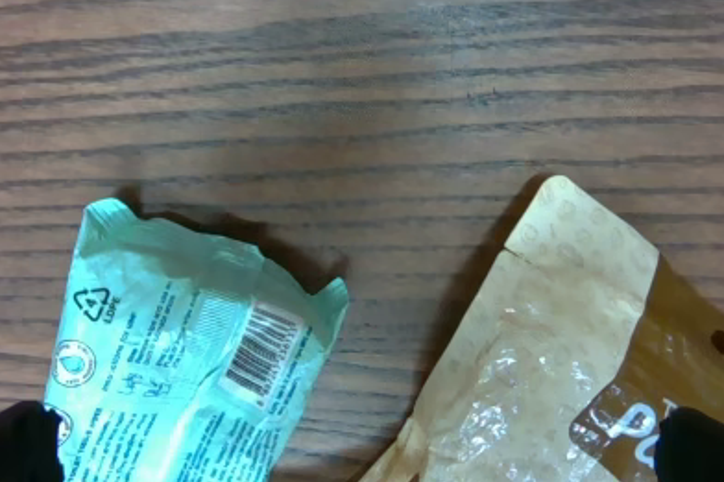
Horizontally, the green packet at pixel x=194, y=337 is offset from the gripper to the left.
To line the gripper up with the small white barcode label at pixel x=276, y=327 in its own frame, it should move 2.7 cm to the left and 2.7 cm down.
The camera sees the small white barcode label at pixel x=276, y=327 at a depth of 16.8 cm.
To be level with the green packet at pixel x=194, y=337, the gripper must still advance 6.5 cm.
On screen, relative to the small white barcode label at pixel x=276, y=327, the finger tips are lower.
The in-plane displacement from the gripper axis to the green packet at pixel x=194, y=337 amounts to 4.9 cm to the left and 2.8 cm down.
